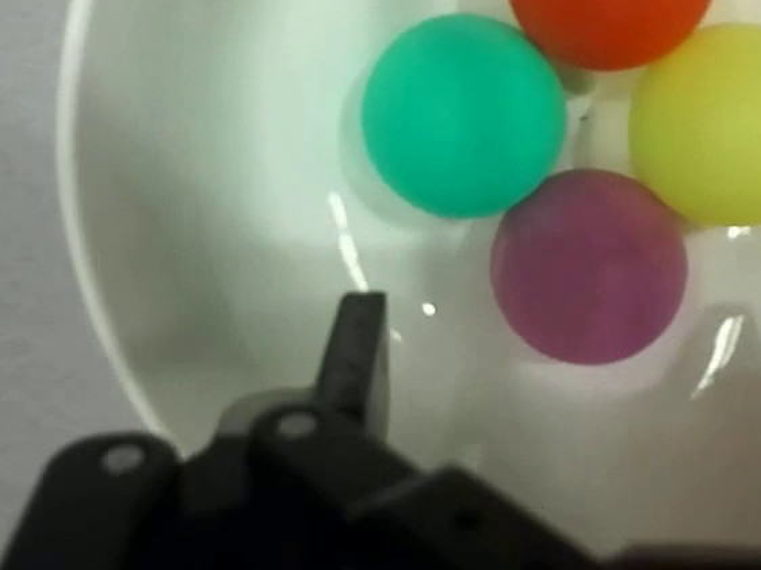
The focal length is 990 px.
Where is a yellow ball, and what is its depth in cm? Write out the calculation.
Pixel: (734, 111)
Edge pixels: (736, 25), (736, 225)
Size in pixels = 225 - 25 = 200 px
Physical size ≈ 3.8 cm
Distance = focal length · physical size / size in pixels = 990 · 3.8 / 200 = 18.8 cm
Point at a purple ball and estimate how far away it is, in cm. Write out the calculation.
Pixel: (591, 260)
Edge pixels: (521, 337), (659, 199)
Size in pixels = √((659 - 521)² + (337 - 199)²) = 195 px
Physical size ≈ 3.8 cm
Distance = focal length · physical size / size in pixels = 990 · 3.8 / 195 = 19.3 cm
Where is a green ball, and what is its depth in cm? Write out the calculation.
Pixel: (463, 91)
Edge pixels: (391, 46), (533, 188)
Size in pixels = √((533 - 391)² + (188 - 46)²) = 201 px
Physical size ≈ 3.7 cm
Distance = focal length · physical size / size in pixels = 990 · 3.7 / 201 = 18.2 cm
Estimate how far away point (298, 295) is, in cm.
20.2
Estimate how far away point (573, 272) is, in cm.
18.9
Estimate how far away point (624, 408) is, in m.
0.22
